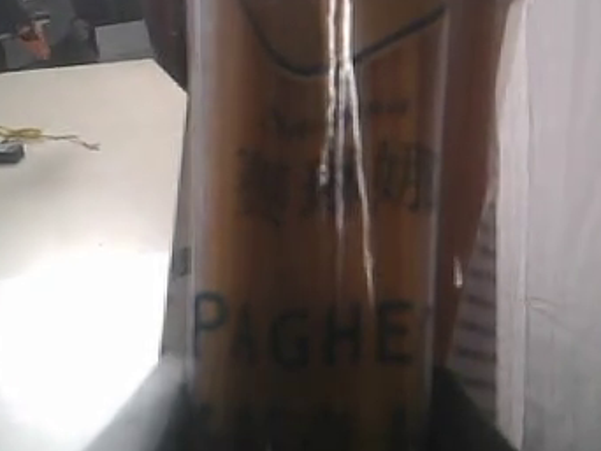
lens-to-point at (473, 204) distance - 10.8 cm.
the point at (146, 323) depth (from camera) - 101.3 cm.
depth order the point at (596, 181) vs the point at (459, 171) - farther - The point at (596, 181).
